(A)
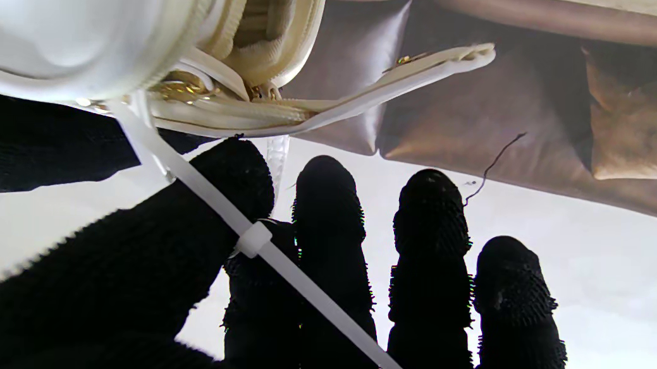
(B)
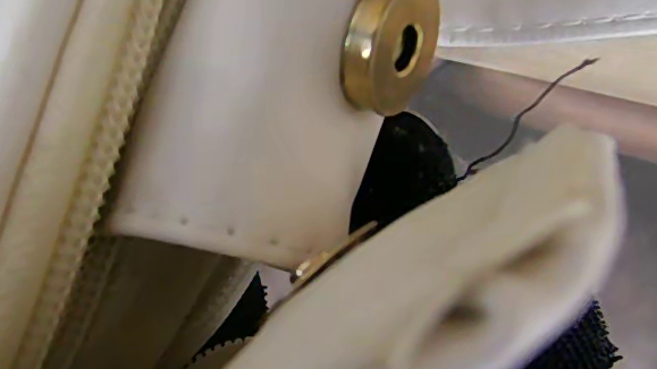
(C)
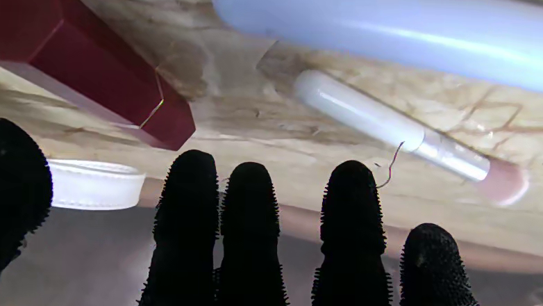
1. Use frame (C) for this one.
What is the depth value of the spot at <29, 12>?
9 centimeters
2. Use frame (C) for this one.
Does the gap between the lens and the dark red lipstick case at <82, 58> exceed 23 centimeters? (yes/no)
no
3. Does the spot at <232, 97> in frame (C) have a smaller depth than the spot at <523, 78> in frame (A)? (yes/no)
yes
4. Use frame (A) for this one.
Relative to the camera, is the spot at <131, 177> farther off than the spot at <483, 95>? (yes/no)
yes
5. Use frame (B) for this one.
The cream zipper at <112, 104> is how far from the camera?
7 centimeters
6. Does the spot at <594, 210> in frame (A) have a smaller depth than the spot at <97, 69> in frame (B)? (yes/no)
no
